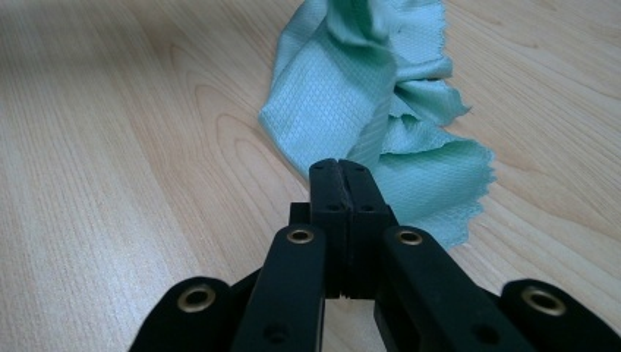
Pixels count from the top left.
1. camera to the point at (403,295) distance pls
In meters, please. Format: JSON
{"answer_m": 0.062}
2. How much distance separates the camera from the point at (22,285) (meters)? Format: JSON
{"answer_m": 0.132}
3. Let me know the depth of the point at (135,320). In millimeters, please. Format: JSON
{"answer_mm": 127}
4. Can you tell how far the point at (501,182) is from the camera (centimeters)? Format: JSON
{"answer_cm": 16.8}
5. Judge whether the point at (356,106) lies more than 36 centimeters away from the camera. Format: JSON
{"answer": false}
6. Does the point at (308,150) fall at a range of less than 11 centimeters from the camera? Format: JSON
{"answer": false}
